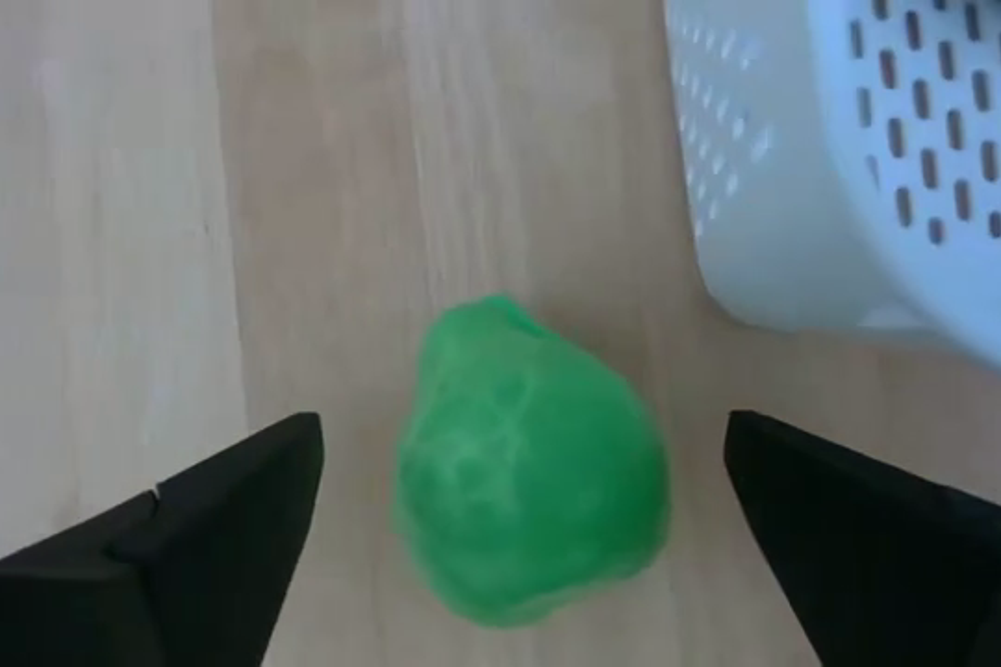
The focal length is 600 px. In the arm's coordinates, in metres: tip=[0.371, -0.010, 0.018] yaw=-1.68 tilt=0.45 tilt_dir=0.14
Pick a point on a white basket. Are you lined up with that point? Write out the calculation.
White basket: pixel (872, 108)
Spot straight below the gripper: (531, 444)
Offset right in the image ≈ 0.071 m
Offset up in the image ≈ 0.069 m
Image right, in the arm's axes = (cos(yaw), sin(yaw)) = (cos(-1.68), sin(-1.68)) = (-0.109, -0.994)
Image up, in the arm's axes = (-sin(yaw), cos(yaw)) = (0.994, -0.109)
Move = offset right × image right + offset up × image up = 0.071 × (-0.109, -0.994) + 0.069 × (0.994, -0.109) = (0.061, -0.078) m
Target = tip + move = (0.371, -0.010) + (0.061, -0.078) = (0.432, -0.088) m
Length of the move = √(0.061² + (-0.078)²) = 0.099 m
Lined up (within 0.02 m)? 0.099 ≥ 0.02, so no
